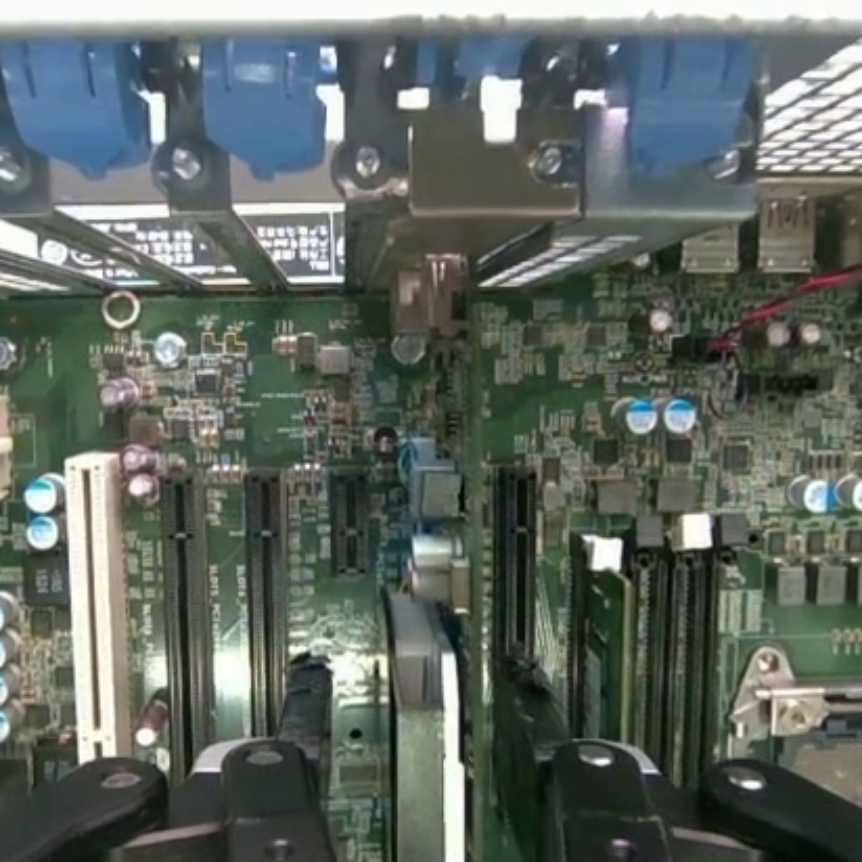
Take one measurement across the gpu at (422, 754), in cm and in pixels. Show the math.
Actual size ≈ 1.1 cm
Endpoints: (393, 756), (458, 753)
Size in the image = √((458 - 393)² + (756 - 753)²) = 65 px
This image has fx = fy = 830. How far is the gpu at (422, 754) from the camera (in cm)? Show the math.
Depth = focal length · actual size / size in the image = 830 · 1.1 / 65 = 14.0 cm
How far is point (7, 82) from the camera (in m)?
0.079
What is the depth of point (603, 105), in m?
0.092
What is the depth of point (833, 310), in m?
0.205
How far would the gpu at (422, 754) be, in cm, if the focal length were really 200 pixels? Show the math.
Depth = focal length · actual size / size in the image = 200 · 1.1 / 65 = 3.4 cm
